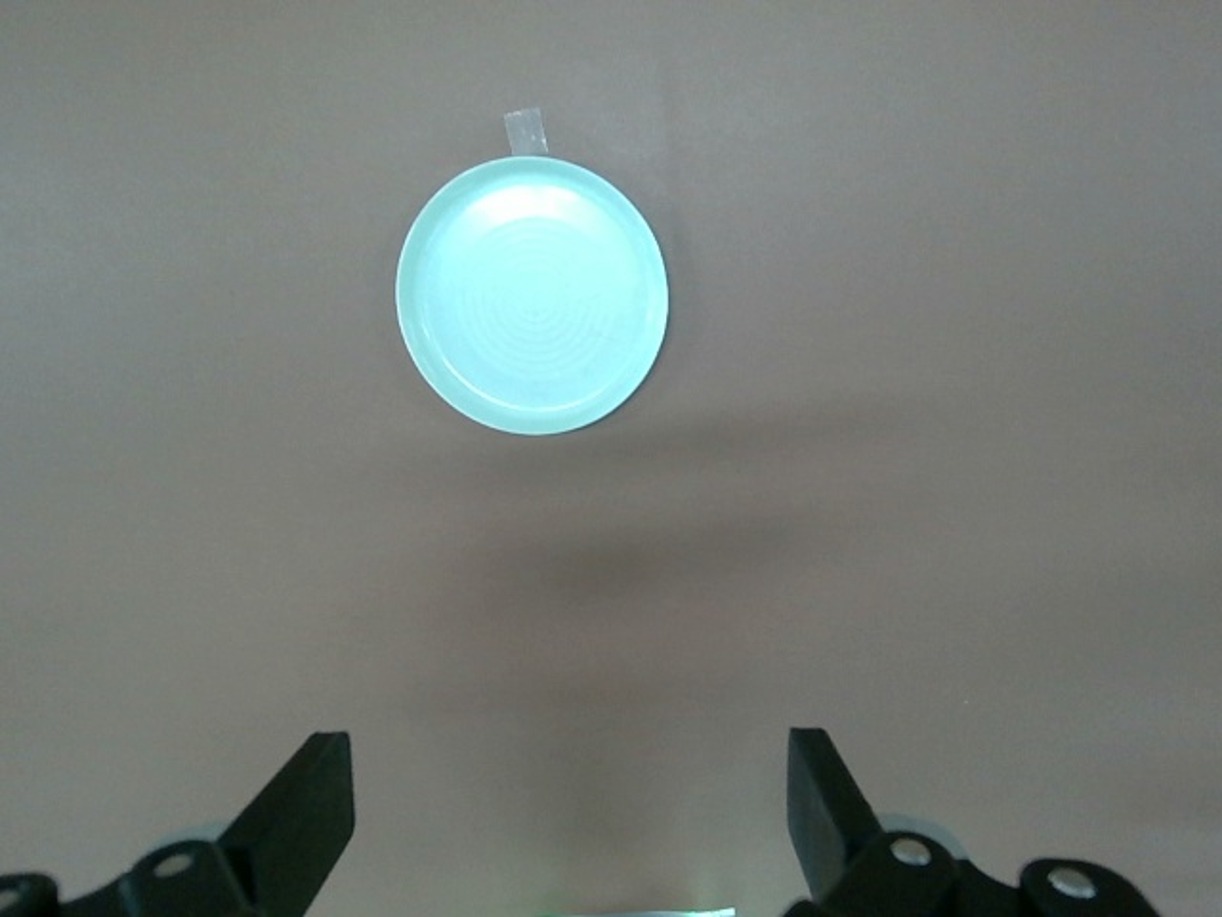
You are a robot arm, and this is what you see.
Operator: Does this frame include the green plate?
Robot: yes
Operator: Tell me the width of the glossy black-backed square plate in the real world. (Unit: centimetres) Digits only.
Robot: not in view
